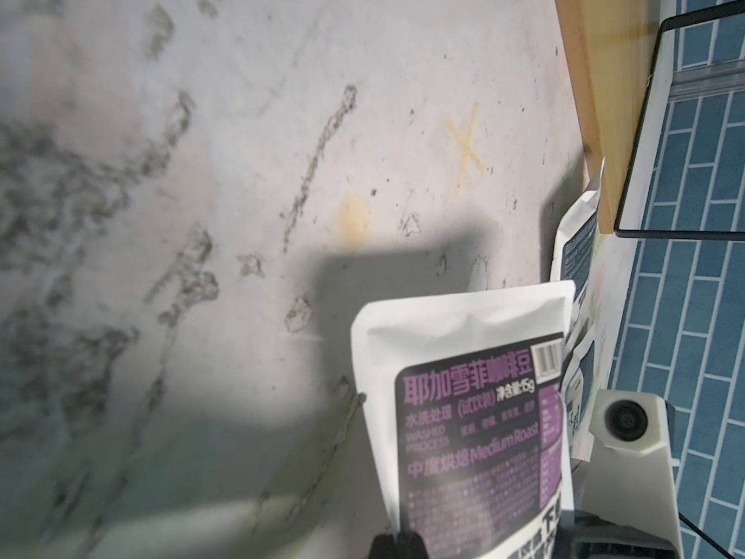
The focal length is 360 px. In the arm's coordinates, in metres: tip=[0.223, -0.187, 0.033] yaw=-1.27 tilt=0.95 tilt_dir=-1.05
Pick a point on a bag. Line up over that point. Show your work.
Bag: pixel (479, 422)
Going straight down, the gripper lands at: (339, 502)
Offset right in the image ≈ 0.034 m
Offset up in the image ≈ 0.018 m
Image right, in the arm's axes = (cos(yaw), sin(yaw)) = (cos(-1.27), sin(-1.27)) = (0.296, -0.955)
Image up, in the arm's axes = (-sin(yaw), cos(yaw)) = (0.955, 0.296)
Move = offset right × image right + offset up × image up = 0.034 × (0.296, -0.955) + 0.018 × (0.955, 0.296) = (0.027, -0.027) m
Goal = tip + move = (0.223, -0.187) + (0.027, -0.027) = (0.250, -0.214) m
Length of the move = √(0.027² + (-0.027)²) = 0.038 m
Lined up before the move (within 0.02 m)? 0.038 ≥ 0.02, so no
